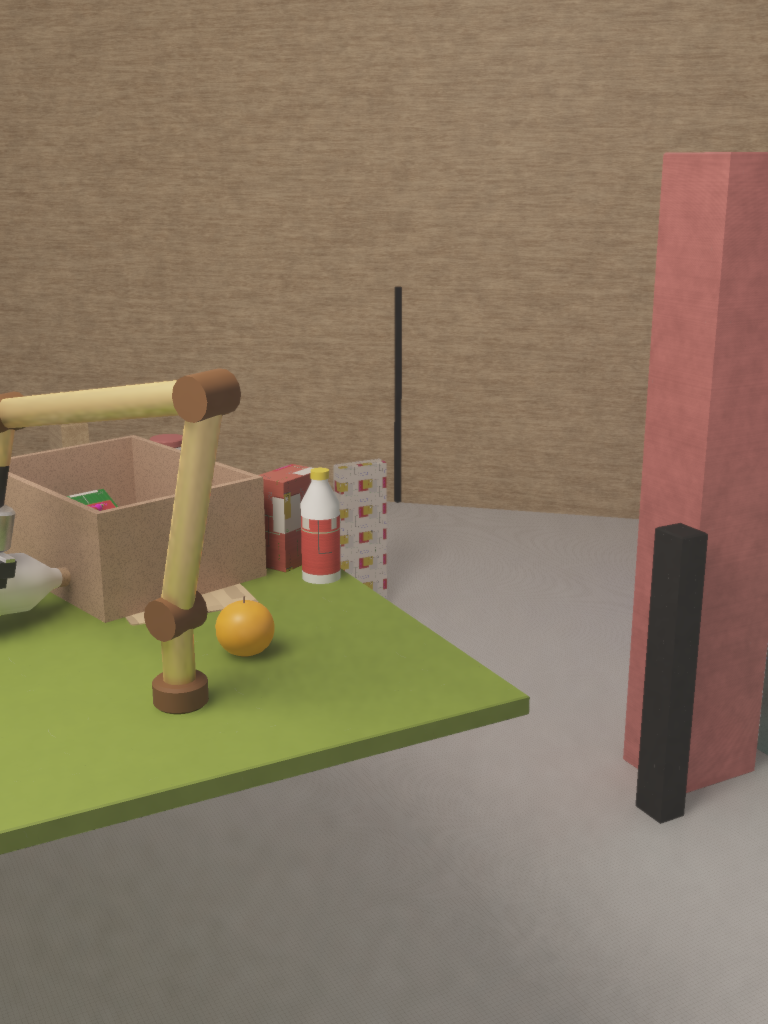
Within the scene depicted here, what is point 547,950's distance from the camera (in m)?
2.318

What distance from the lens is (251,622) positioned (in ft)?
5.188

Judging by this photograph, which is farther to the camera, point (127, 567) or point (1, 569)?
point (127, 567)

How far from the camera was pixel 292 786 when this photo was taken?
115.02 inches

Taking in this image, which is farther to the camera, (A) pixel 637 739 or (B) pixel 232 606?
(A) pixel 637 739

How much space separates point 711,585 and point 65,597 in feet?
5.148

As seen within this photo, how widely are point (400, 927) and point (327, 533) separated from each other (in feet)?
3.219

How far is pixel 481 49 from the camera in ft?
15.301

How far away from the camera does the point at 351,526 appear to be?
3915 millimetres

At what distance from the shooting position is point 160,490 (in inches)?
82.69

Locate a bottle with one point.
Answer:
(320, 531)

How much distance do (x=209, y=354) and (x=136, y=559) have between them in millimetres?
3699

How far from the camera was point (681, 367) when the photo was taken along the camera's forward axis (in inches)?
103.99

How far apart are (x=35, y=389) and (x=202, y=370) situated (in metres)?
0.882

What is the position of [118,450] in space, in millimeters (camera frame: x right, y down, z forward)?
(-488, -113, 2126)

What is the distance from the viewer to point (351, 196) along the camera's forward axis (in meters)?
4.961

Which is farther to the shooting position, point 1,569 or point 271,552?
point 271,552

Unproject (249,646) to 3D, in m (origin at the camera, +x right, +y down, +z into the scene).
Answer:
(-0.184, 0.184, 1.585)
